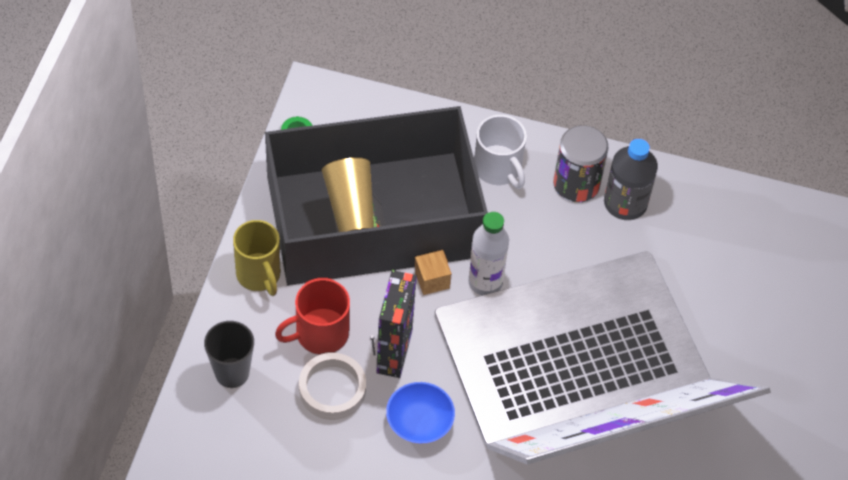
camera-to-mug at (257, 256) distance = 2.72 metres
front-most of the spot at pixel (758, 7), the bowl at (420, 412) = the bowl at (420, 412)
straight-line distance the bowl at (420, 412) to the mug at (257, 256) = 0.36 metres
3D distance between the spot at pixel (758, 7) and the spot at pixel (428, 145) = 1.66 metres
